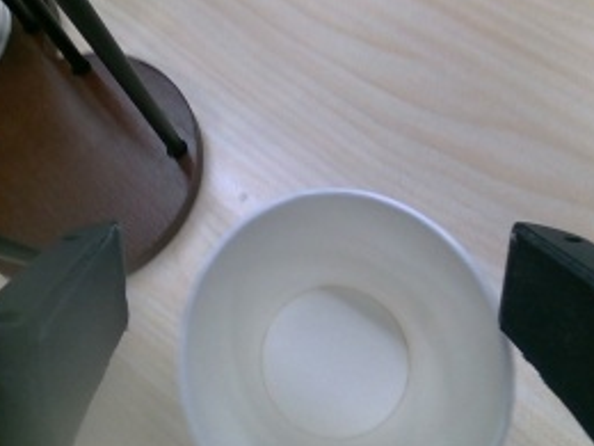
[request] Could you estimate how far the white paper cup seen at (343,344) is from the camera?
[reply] 0.18 meters
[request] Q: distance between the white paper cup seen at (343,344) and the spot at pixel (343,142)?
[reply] 0.08 meters
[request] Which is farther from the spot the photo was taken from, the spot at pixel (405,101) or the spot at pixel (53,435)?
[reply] The spot at pixel (405,101)
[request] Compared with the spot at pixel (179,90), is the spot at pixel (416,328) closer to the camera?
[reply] Yes
